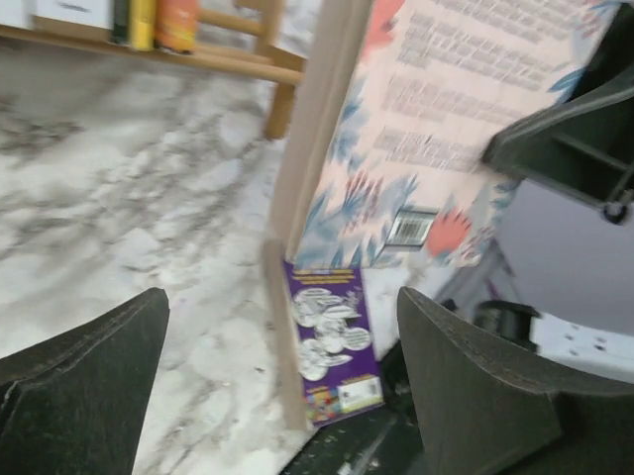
If the yellow book located at 145,44 and the floral book located at 439,68 were packed in a box in reverse order from how the photo shows them, which side would the yellow book located at 145,44 be on, right or left? -> right
From the camera's view, is the claim 'the floral book located at 439,68 is not left of the yellow book located at 145,44' mistaken? -> no
